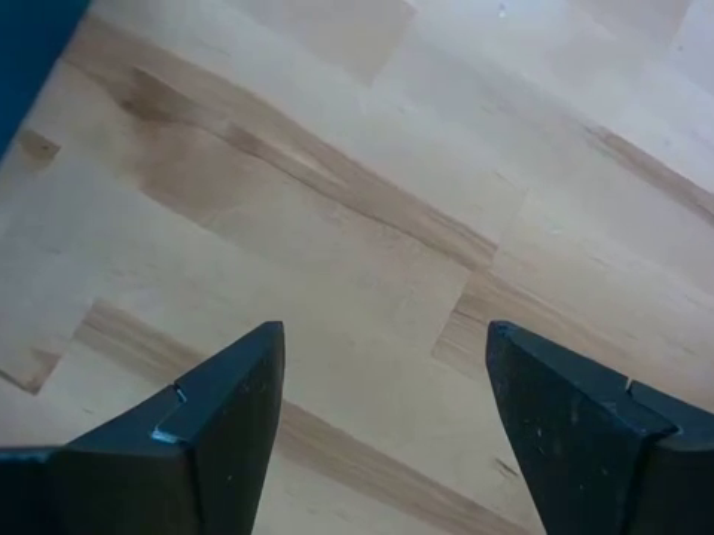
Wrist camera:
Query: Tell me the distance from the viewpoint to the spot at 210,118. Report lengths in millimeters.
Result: 201 millimeters
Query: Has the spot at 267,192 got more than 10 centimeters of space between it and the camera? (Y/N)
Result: Y
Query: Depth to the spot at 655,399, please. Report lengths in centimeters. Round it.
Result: 7 centimeters
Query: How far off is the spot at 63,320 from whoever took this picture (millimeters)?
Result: 186 millimeters
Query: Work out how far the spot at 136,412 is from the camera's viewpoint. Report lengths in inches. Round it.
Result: 3 inches
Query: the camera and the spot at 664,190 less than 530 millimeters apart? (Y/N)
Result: Y
